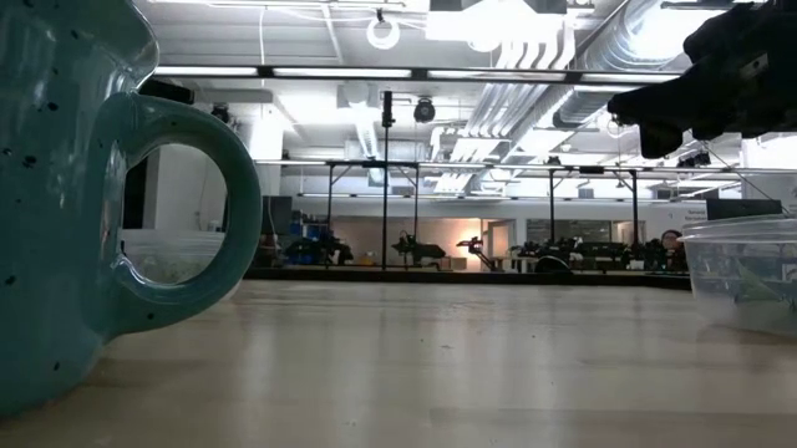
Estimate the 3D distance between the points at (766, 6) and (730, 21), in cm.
2.5
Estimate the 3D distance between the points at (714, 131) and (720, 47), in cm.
7.7
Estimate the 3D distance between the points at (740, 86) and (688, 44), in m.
0.097
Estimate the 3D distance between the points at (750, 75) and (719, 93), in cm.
2.5
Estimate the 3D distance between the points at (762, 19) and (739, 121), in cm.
8.7
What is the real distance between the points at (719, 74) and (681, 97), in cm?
3.1
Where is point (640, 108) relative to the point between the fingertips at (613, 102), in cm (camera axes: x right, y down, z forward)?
1.8, 1.0, -1.5
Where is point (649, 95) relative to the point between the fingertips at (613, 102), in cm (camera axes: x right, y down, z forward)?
2.5, -0.2, -1.6
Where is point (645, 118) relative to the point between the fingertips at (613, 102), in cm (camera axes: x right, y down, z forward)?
3.2, 1.5, 0.2
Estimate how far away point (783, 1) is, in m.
0.384
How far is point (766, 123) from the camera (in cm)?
37.0
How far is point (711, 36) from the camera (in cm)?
38.5
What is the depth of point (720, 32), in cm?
37.5
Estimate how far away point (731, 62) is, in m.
0.366
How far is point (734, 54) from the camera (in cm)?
36.9
